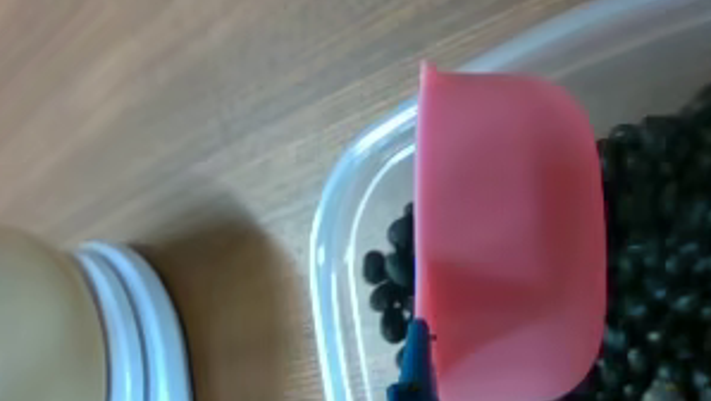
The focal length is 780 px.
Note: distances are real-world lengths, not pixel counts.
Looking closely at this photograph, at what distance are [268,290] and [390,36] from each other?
12.6cm

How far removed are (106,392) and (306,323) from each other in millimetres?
110

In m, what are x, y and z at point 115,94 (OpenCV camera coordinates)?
(-0.137, -0.060, 0.472)

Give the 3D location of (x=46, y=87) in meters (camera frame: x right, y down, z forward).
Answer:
(-0.201, -0.072, 0.540)

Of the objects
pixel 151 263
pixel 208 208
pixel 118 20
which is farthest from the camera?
pixel 118 20

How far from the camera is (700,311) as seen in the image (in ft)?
0.621

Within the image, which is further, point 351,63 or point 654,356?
point 351,63

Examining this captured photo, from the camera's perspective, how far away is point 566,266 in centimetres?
13.7

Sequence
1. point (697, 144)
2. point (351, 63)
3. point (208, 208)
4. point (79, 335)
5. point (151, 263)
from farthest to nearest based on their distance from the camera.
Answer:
1. point (151, 263)
2. point (208, 208)
3. point (79, 335)
4. point (351, 63)
5. point (697, 144)

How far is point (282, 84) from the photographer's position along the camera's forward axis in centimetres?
36.1

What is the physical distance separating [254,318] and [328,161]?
8.5 cm

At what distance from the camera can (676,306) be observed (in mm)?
193

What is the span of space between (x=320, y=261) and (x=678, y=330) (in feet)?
0.326

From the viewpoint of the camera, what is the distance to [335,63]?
0.336 m

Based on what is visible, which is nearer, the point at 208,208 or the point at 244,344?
the point at 244,344

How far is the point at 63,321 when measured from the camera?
35.8 cm

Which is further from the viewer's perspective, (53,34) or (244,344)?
(53,34)

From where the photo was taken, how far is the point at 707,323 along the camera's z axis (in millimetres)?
187

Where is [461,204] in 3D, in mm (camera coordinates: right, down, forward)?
(19, 1, 136)

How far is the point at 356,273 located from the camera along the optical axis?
220 mm

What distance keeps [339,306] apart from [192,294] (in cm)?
20.0

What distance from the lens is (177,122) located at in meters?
0.421

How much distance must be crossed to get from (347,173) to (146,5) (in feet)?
0.915
